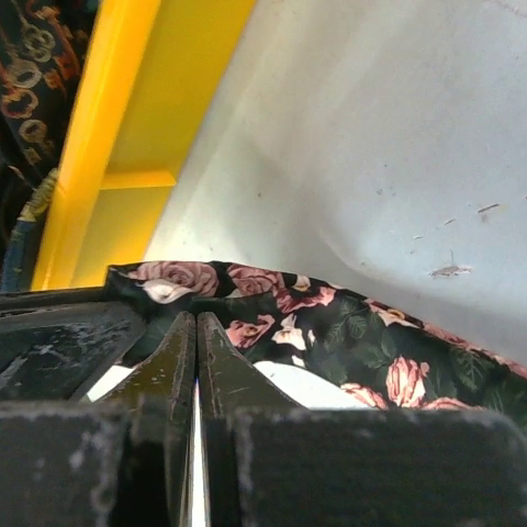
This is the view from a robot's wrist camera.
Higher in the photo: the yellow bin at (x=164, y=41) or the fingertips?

The yellow bin at (x=164, y=41)

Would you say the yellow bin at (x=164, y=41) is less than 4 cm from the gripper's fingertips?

Nope

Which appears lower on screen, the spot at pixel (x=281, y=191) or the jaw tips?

The jaw tips

